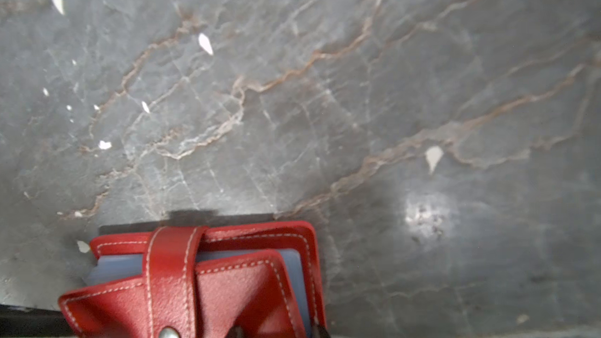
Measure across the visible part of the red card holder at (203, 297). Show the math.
Physical size ≈ 11.4 cm
Opposite edges: (70, 324), (324, 315)
Size in pixels = √((324 − 70)² + (324 − 315)²) = 254 px
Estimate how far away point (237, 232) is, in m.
0.092
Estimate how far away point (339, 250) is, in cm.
8.9
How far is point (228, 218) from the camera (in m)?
0.097
